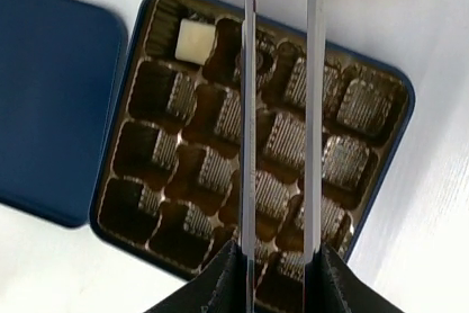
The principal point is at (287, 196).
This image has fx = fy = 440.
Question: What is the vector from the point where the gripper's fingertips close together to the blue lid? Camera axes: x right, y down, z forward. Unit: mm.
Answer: -220, -133, 217

